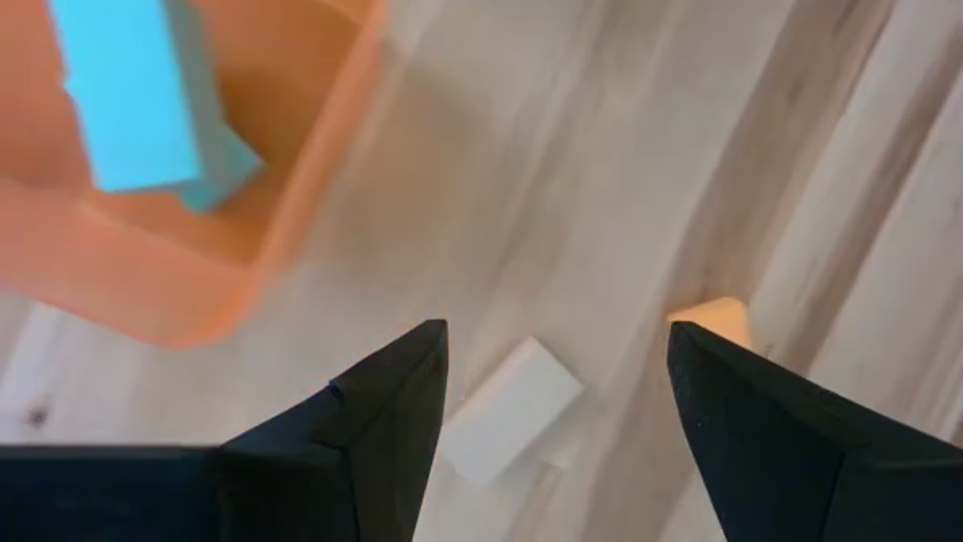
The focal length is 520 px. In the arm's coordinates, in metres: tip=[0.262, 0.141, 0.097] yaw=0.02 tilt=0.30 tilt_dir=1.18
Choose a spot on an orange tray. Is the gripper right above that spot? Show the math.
Orange tray: pixel (158, 270)
Spot straight below the gripper: (513, 283)
Offset right in the image ≈ -0.136 m
Offset up in the image ≈ 0.009 m
Image right, in the arm's axes = (cos(yaw), sin(yaw)) = (cos(0.02), sin(0.02)) = (1.000, 0.020)
Image up, in the arm's axes = (-sin(yaw), cos(yaw)) = (-0.020, 1.000)
Move = offset right * image right + offset up * image up = -0.136 * (1.000, 0.020) + 0.009 * (-0.020, 1.000) = (-0.136, 0.006) m
Goal = tip + move = (0.262, 0.141) + (-0.136, 0.006) = (0.126, 0.147) m
Length of the move = sqrt((-0.136)^2 + 0.006^2) = 0.136 m
Lined up (within 0.02 m)? 0.136 >= 0.02, so no
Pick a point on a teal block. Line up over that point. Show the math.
Teal block: pixel (131, 33)
Spot straight below the gripper: (513, 283)
Offset right in the image ≈ -0.116 m
Offset up in the image ≈ 0.081 m
Image right, in the arm's axes = (cos(yaw), sin(yaw)) = (cos(0.02), sin(0.02)) = (1.000, 0.020)
Image up, in the arm's axes = (-sin(yaw), cos(yaw)) = (-0.020, 1.000)
Move = offset right * image right + offset up * image up = -0.116 * (1.000, 0.020) + 0.081 * (-0.020, 1.000) = (-0.118, 0.079) m
Goal = tip + move = (0.262, 0.141) + (-0.118, 0.079) = (0.144, 0.220) m
Length of the move = sqrt((-0.118)^2 + 0.079^2) = 0.142 m
Lined up before the move (within 0.02 m)? 0.142 >= 0.02, so no
